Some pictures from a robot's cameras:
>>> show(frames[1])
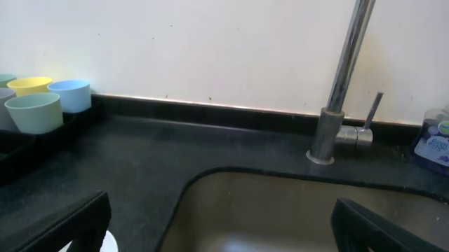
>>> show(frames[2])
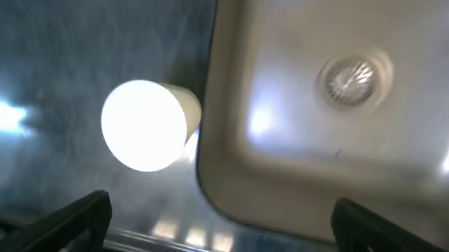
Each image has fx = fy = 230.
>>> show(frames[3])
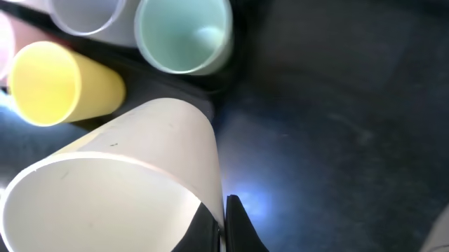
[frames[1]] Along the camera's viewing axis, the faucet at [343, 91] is 35.6 cm out.
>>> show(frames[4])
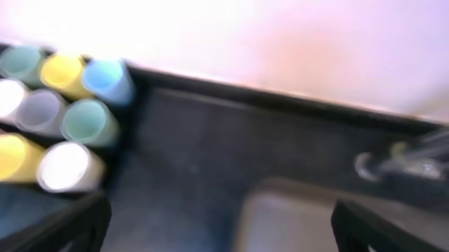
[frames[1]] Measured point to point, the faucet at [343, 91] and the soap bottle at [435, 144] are 19.3 cm apart.
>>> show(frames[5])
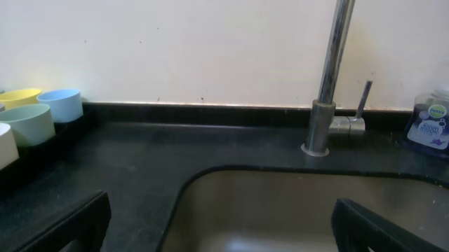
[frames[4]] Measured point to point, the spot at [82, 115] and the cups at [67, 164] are 8.8 cm apart.
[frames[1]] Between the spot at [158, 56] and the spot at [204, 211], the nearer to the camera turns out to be the spot at [204, 211].
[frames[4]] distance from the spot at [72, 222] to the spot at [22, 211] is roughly 49.0 cm
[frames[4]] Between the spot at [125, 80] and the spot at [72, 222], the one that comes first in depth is the spot at [72, 222].
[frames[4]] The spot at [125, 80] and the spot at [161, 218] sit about 25.4 cm from each other.
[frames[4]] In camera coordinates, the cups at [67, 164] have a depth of 35.1 cm.
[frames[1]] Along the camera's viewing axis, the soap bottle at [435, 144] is 38.7 cm out.
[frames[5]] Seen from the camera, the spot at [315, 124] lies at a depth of 38.4 cm.
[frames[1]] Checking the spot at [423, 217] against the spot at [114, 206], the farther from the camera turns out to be the spot at [423, 217].
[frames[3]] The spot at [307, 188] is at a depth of 24.6 cm.
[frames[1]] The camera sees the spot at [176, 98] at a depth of 50.9 cm.
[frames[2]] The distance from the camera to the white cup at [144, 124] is 19.2 cm.
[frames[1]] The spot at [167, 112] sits 51.0 cm from the camera.
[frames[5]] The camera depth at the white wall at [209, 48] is 45.2 cm.
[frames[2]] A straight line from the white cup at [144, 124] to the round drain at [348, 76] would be 20.7 cm long.
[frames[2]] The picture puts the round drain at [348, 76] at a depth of 23.6 cm.
